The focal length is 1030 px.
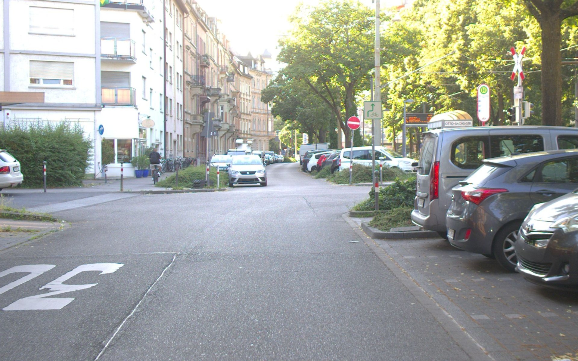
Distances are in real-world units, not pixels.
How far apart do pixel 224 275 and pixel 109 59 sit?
46.8 m

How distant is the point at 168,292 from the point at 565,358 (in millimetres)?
4951

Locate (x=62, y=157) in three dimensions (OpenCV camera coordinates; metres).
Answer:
(-8.86, -0.78, 40.71)

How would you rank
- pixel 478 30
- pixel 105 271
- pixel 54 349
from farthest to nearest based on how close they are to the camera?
pixel 478 30
pixel 105 271
pixel 54 349

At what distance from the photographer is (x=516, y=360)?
7832 millimetres

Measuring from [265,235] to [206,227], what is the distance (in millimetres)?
2013

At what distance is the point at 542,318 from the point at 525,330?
1.96ft

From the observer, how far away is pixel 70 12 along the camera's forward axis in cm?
5698

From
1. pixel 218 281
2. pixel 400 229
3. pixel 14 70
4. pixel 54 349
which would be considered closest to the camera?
pixel 54 349

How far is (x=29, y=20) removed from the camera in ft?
182

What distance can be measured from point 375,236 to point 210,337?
9.88m

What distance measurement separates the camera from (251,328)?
907 centimetres

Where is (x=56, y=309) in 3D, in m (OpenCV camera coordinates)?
(-2.28, 1.31, 10.23)

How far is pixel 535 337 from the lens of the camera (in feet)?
28.3

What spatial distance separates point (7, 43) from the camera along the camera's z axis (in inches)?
2160

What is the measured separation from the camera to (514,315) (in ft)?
32.1

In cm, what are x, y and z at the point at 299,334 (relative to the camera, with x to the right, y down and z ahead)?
(10, 134, 882)

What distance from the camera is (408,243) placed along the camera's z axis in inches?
659

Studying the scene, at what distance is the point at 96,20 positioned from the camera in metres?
57.8

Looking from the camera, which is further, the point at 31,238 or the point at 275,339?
the point at 31,238

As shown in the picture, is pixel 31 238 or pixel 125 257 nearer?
pixel 125 257

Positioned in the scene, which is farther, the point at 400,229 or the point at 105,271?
the point at 400,229

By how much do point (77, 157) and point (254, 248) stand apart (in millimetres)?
26651
